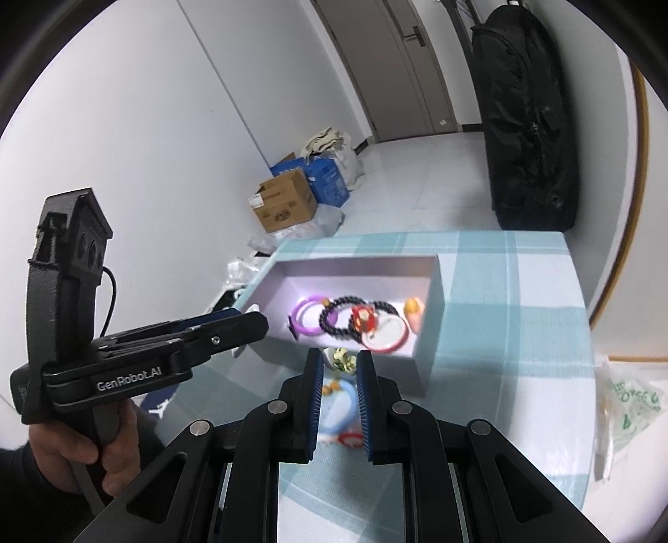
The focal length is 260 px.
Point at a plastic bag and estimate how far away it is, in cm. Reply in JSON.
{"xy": [328, 217], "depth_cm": 121.6}
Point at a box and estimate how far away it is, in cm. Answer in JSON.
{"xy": [284, 202], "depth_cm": 112.0}
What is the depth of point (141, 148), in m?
0.68
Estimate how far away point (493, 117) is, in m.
0.28
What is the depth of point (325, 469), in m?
0.16
